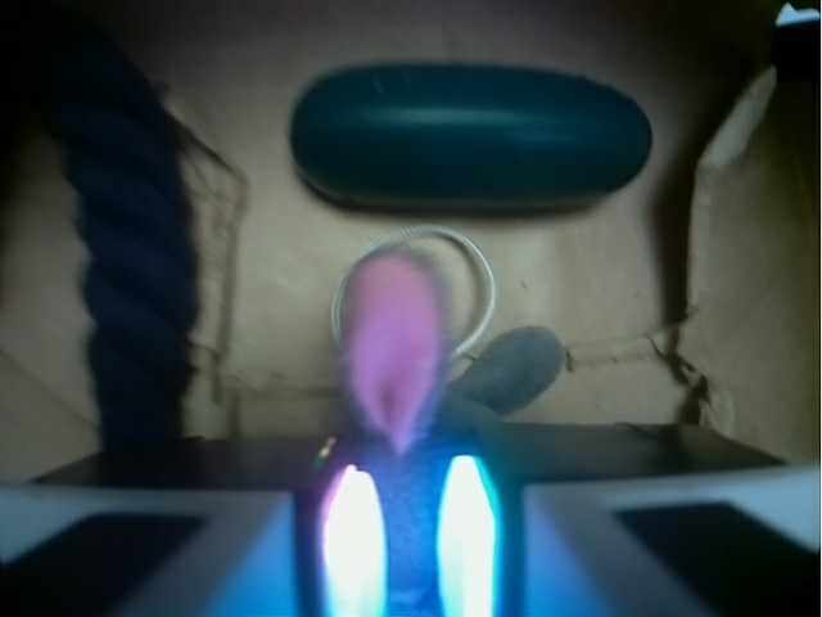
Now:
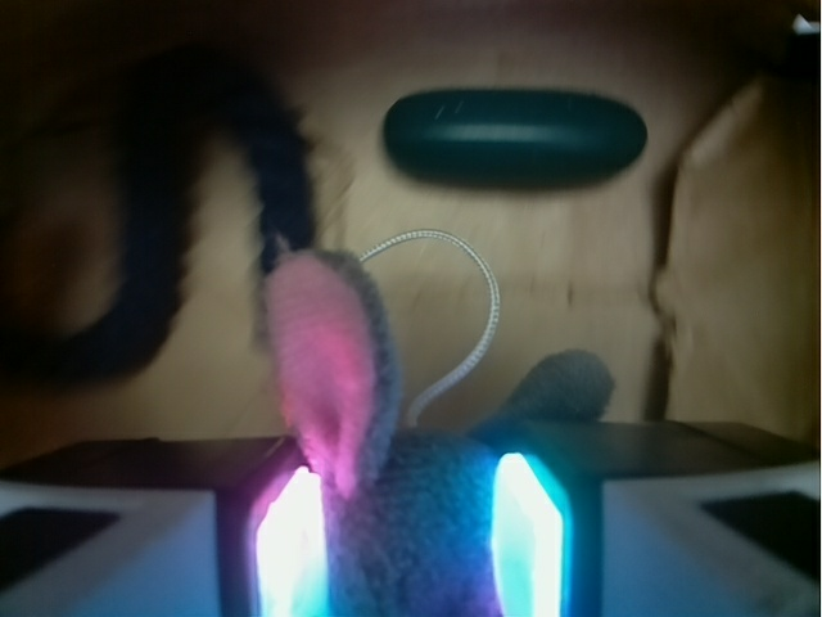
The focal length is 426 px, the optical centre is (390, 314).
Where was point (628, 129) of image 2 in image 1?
[633, 124]
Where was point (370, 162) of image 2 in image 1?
[272, 184]
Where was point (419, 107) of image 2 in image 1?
[346, 83]
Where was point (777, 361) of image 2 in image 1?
[808, 418]
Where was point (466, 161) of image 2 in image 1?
[422, 162]
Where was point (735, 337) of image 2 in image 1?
[764, 395]
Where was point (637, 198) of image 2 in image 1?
[633, 226]
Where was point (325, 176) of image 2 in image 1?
[203, 196]
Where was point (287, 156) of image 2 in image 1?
[130, 149]
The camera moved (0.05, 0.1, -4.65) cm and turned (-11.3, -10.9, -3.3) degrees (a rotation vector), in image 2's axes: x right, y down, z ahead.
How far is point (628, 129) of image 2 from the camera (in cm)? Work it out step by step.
Same point in image 1: (633, 124)
Lens distortion: too large to triangulate
Estimated depth ≈ 10.4 cm
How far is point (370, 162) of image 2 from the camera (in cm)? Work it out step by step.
Same point in image 1: (272, 184)
Lens distortion: small
Without the rotation = (272, 184) rotated by (11.3, 10.9, 3.3) degrees = (360, 86)
Parallax in y = 86 - 162 = -76 px
Pixels from centre = 86 - 314 = -228 px
Depth = (focal length * move down - pixels from centre * move ahead) / parallax = (426 * 0.1 - (-228) * (-4.65)) / (-76) = (42.6 - 1060.2) / (-76) = -1017.6 / (-76) = 13.4 cm
